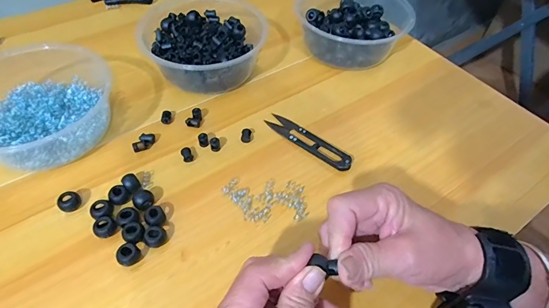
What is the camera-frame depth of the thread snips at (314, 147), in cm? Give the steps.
Edges: (264, 119), (349, 169)
Real span parallel to the image plane ~ 9.9 cm
Span in the image = sqrt((349 - 264)**2 + (169 - 119)**2) = 99 px
Focal length ~ 350 px
Distance = focal length * real span / span in the image = 350 * 9.9 / 99 = 35.0 cm
